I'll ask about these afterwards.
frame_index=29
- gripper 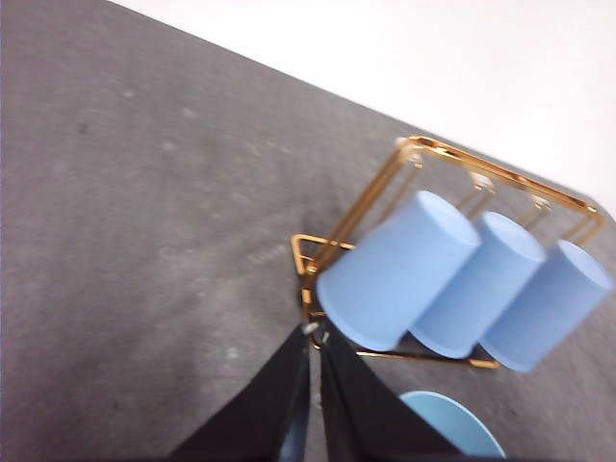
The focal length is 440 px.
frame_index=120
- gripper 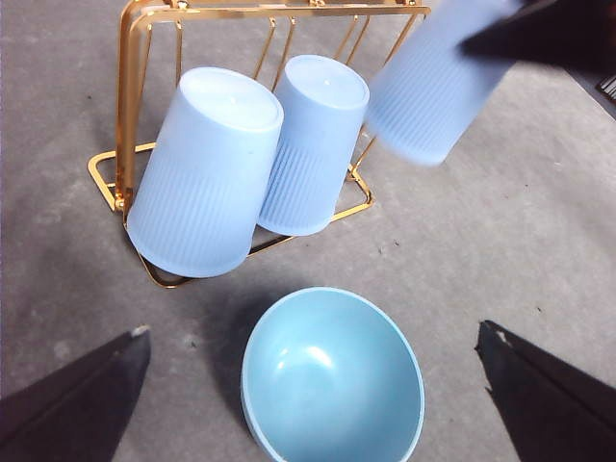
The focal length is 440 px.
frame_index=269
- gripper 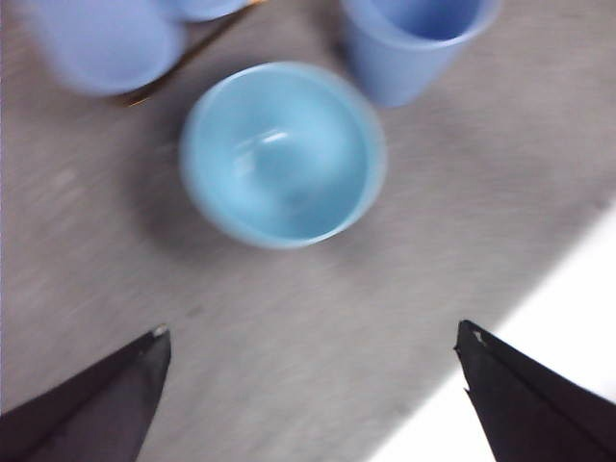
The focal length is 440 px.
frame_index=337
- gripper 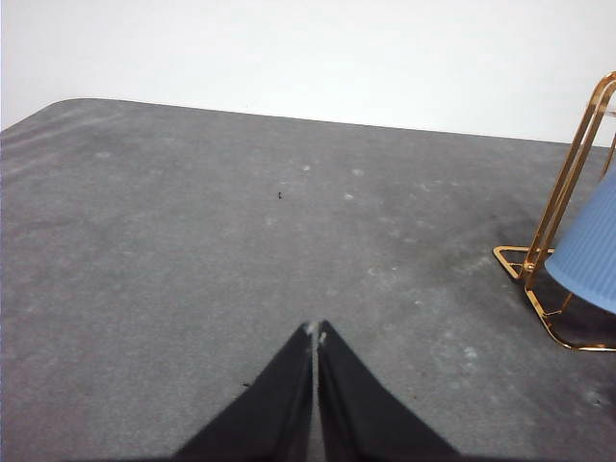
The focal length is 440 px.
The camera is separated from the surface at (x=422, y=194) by 509 mm.
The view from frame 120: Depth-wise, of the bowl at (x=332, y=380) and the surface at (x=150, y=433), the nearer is the surface at (x=150, y=433).
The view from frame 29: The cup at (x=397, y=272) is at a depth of 308 mm.
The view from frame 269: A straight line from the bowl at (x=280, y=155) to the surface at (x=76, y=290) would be 173 mm long.
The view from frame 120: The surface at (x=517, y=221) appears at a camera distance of 518 mm.
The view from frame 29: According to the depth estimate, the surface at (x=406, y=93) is 748 mm from the camera.
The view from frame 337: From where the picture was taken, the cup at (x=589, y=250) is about 284 mm away.
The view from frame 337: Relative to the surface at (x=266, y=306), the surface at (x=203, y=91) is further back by 363 mm.
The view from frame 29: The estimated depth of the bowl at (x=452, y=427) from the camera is 326 mm.
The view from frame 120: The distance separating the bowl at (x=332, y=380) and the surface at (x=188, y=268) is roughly 130 mm.
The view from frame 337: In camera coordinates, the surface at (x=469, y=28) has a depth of 638 mm.
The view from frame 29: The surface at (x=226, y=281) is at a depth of 371 mm.
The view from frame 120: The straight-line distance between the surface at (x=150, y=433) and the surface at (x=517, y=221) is 442 mm.
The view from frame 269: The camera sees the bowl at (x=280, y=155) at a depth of 318 mm.
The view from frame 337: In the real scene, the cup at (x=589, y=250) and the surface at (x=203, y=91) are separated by 578 mm, point to point.
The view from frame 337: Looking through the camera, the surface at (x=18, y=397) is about 238 mm away.
